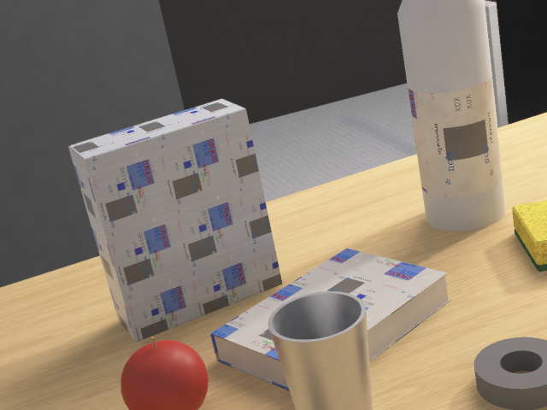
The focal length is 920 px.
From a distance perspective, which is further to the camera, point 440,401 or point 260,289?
point 260,289

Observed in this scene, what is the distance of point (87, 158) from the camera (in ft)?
2.698

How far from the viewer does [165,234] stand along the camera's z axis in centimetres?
87.4

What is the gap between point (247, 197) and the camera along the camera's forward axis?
0.902 metres

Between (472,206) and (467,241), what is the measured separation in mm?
39

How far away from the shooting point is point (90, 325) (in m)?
0.943

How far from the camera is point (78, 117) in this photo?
2.726 m

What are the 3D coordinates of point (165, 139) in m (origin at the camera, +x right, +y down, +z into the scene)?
(-0.099, -0.060, 0.849)

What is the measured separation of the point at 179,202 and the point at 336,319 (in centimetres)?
25.7

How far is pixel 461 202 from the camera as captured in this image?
0.968 meters

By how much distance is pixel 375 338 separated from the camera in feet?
2.567

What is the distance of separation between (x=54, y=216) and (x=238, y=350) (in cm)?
208.5

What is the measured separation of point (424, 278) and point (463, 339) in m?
0.077

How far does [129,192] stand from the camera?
2.781 ft

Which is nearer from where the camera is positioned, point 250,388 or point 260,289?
point 250,388

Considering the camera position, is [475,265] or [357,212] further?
[357,212]

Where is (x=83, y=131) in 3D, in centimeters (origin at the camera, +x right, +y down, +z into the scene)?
(-56.4, -21.9, 274.3)

